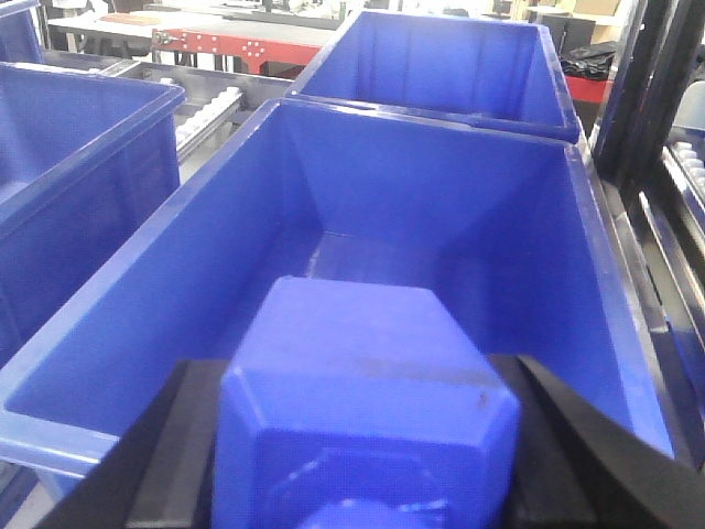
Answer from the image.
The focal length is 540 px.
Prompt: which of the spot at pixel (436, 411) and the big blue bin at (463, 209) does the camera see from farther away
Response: The big blue bin at (463, 209).

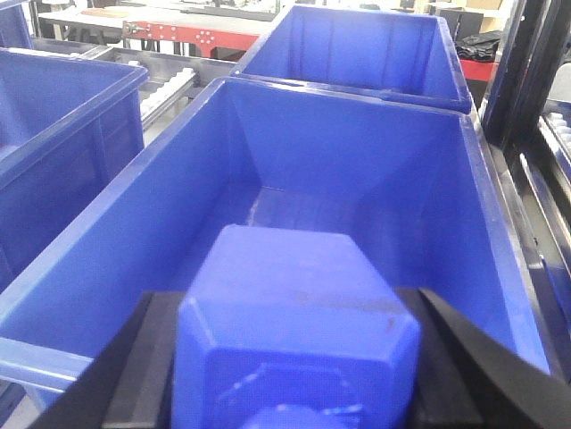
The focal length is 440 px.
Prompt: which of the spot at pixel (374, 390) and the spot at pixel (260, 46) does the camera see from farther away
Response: The spot at pixel (260, 46).

